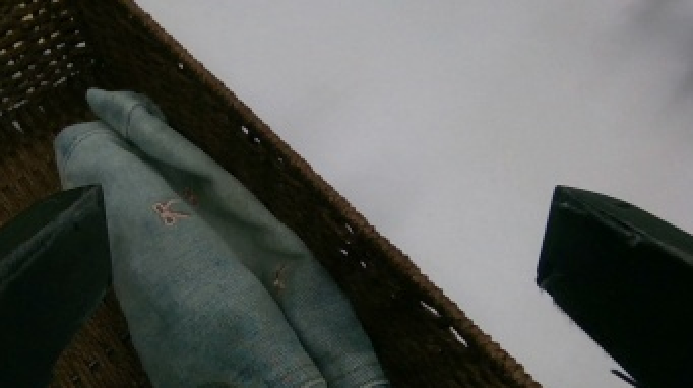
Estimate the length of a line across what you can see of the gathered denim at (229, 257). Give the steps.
True size: about 8.8 cm
Opposite edges: (124, 307), (289, 229)
Size in the image = sqrt((289 - 124)^2 + (307 - 229)^2) = 183 px
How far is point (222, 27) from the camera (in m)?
0.38
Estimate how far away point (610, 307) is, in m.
0.07
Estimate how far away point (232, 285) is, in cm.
20.3
